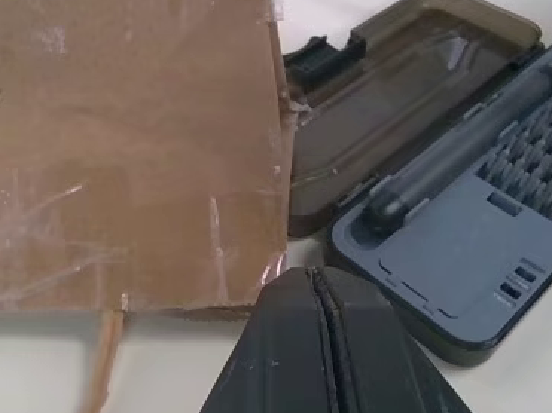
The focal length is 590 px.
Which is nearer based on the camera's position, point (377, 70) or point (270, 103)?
point (270, 103)

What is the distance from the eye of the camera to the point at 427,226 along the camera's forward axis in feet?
0.793

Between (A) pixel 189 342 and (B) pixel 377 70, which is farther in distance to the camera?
(B) pixel 377 70

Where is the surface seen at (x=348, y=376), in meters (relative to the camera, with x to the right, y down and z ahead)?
(0.008, 0.019, 0.066)

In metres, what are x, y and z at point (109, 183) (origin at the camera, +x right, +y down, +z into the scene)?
(-0.066, -0.009, 0.232)

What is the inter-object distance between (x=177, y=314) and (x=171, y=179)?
53mm

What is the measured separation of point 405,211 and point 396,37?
14.9 centimetres

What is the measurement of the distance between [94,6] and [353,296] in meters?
0.188

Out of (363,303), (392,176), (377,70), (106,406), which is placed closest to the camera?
(363,303)

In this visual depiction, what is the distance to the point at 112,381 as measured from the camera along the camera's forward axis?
0.210 meters

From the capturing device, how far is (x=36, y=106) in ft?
0.789

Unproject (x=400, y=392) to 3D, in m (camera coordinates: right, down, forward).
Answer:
(0.014, 0.021, 0.064)

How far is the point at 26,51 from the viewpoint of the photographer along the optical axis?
0.238m

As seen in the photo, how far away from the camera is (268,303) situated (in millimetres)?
79

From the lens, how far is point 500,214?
0.811 ft

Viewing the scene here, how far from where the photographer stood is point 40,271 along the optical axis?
8.98 inches

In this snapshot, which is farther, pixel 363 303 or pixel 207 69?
pixel 207 69

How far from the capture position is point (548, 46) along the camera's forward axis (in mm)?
344

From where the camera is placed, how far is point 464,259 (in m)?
0.232

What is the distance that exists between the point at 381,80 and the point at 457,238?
11.8 centimetres

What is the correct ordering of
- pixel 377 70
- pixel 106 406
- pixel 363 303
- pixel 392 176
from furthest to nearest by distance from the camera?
1. pixel 377 70
2. pixel 392 176
3. pixel 106 406
4. pixel 363 303

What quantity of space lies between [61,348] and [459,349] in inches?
5.81

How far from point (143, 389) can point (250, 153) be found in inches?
3.79
